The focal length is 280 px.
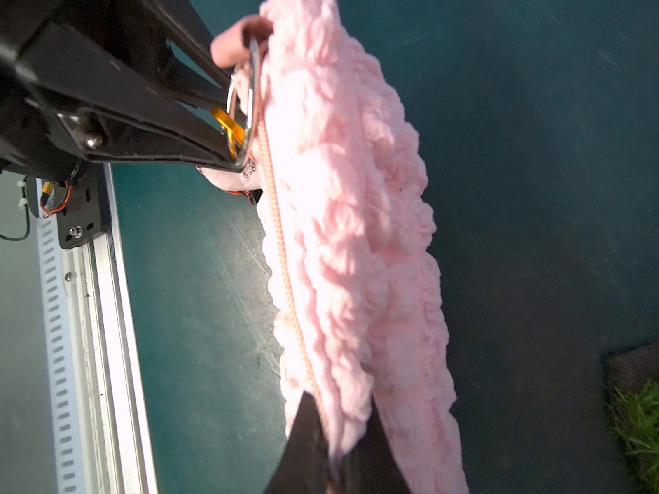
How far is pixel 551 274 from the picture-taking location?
0.191 metres

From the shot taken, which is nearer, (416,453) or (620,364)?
(416,453)

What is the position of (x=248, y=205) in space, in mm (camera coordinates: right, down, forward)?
(-78, -38, 259)

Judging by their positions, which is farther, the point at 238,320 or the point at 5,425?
the point at 5,425

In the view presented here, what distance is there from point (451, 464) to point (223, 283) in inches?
8.51

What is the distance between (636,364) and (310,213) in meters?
0.227

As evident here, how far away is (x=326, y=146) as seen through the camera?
72mm

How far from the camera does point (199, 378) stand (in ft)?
0.847

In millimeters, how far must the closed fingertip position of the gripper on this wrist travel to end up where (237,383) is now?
184

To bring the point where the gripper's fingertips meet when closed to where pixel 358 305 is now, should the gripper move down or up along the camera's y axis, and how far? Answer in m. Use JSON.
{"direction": "up", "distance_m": 0.033}

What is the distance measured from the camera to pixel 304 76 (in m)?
0.072

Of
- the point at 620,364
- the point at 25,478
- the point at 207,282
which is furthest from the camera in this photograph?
the point at 25,478

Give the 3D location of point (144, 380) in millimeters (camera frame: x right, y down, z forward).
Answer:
(-187, 124, 277)

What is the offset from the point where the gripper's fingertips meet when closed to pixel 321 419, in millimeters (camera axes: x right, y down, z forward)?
(-4, -9, -29)

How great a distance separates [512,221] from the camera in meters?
0.199

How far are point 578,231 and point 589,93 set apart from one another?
9.0 cm

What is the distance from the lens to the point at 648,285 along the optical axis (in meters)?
0.177

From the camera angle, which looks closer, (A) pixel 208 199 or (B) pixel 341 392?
(B) pixel 341 392

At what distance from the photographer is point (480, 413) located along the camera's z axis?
0.197m

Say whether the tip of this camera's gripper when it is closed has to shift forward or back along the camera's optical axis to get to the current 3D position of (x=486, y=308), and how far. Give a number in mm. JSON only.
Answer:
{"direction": "forward", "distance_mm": 104}

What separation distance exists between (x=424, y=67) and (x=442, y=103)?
34 mm

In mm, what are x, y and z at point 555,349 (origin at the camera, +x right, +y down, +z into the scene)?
(147, 62, 188)

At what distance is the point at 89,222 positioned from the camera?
0.304 meters

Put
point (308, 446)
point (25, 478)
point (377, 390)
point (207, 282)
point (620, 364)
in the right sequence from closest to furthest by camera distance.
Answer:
point (308, 446) < point (377, 390) < point (620, 364) < point (207, 282) < point (25, 478)

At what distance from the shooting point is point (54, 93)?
90 mm

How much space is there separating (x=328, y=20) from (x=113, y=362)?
36.0cm

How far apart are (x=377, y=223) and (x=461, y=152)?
164 millimetres
